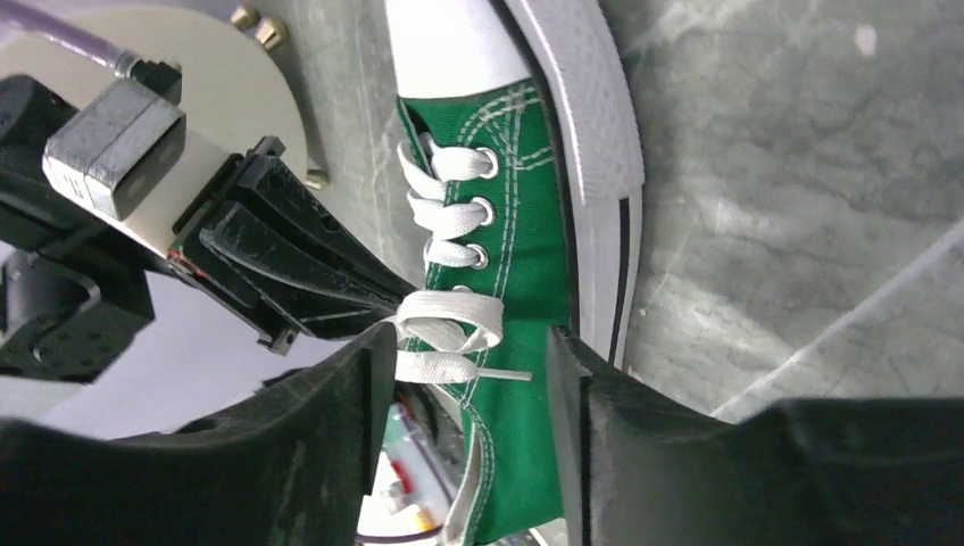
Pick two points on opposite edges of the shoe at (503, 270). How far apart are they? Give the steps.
Actual span ~ 7.0 cm
Edge pixels: (428, 272), (637, 267)
Span in pixels = sqrt((637 - 428)**2 + (272 - 267)**2) = 209 px
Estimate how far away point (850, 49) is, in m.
0.092
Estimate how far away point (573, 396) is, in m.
0.095
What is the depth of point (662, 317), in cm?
16.5
